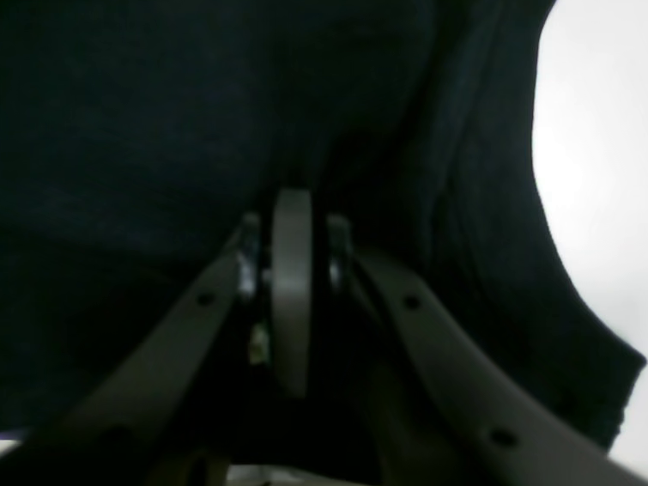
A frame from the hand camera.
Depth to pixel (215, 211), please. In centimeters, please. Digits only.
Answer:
14.8
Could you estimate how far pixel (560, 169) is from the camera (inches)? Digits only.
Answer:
5.3
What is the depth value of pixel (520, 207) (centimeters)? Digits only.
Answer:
13.2
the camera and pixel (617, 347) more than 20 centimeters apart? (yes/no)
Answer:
no
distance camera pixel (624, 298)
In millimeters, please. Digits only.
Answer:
141
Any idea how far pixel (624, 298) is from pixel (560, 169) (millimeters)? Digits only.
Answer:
43
